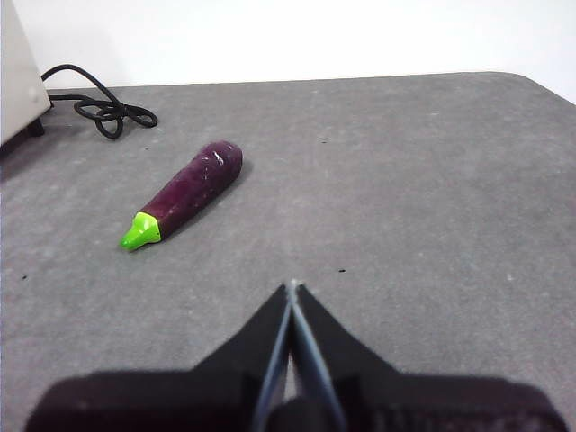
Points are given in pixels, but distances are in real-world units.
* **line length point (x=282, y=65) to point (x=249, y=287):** 0.55 metres
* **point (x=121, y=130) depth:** 0.54 metres
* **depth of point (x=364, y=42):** 0.72 metres
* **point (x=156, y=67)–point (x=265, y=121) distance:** 0.29 metres
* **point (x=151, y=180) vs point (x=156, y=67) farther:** Point (x=156, y=67)
